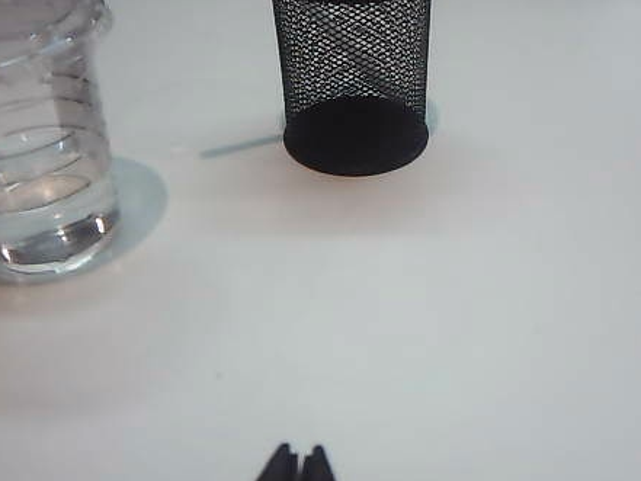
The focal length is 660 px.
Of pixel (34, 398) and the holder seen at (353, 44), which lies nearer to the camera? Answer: Pixel (34, 398).
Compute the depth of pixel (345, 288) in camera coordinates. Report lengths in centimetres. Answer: Approximately 28.9 cm.
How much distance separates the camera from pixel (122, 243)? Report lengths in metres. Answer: Approximately 0.321 m.
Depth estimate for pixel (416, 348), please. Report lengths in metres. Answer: Approximately 0.262 m.
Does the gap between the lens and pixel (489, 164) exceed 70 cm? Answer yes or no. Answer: No.
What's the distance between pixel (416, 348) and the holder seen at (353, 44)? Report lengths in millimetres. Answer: Approximately 153 mm.
